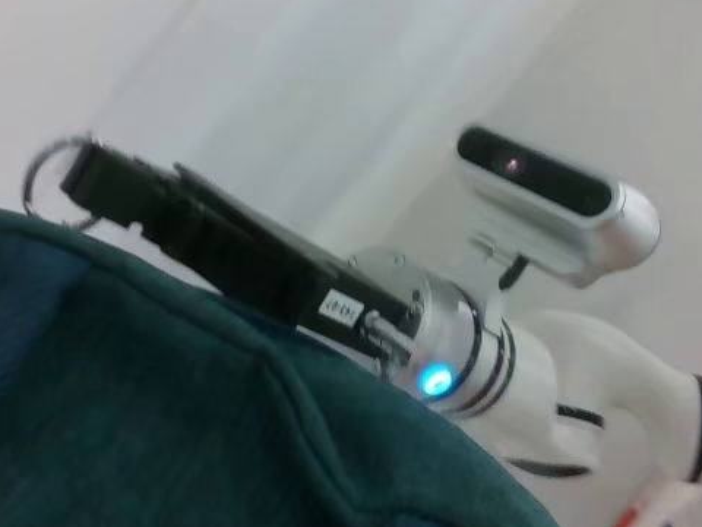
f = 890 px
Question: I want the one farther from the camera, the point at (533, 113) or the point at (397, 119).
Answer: the point at (533, 113)

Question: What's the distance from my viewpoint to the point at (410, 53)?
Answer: 1.14 m

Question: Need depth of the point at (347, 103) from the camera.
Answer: 1.08 m

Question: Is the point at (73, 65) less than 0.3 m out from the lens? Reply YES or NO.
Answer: NO

